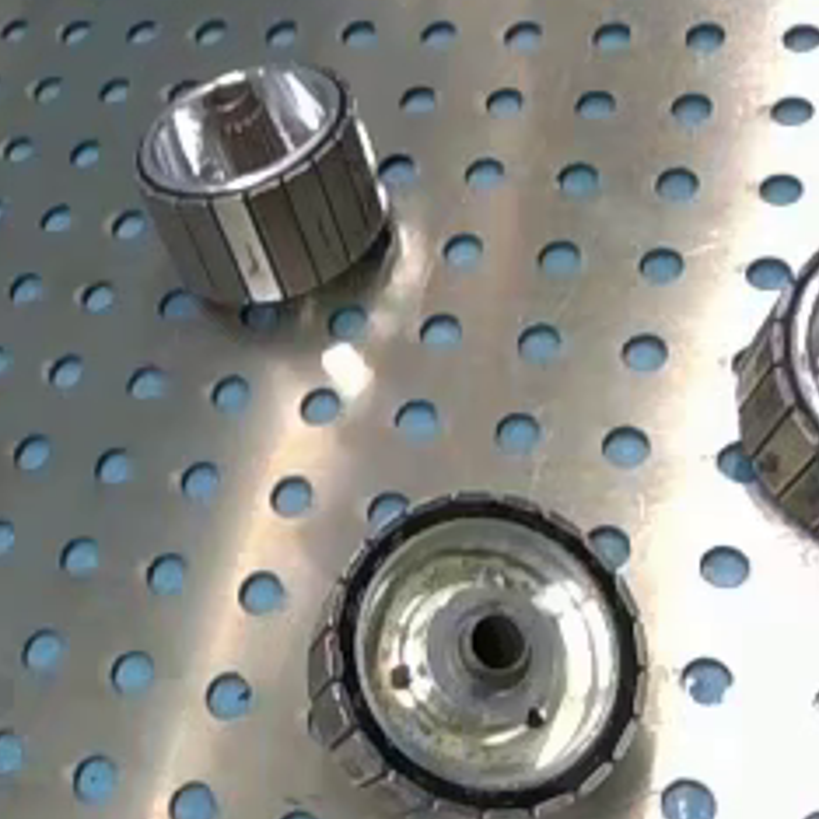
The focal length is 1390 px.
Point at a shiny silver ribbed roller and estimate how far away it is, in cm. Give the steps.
Pixel: (257, 173)
Edge pixels: (220, 79), (305, 290)
Size in the image = sqrt((305 - 220)^2 + (290 - 79)^2) = 227 px
Actual size ≈ 3.8 cm
Distance from the camera = focal length * actual size / size in the image = 1390 * 3.8 / 227 = 23.3 cm
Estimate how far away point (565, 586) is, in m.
0.18
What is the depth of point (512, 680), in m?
0.17
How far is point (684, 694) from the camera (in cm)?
17.7
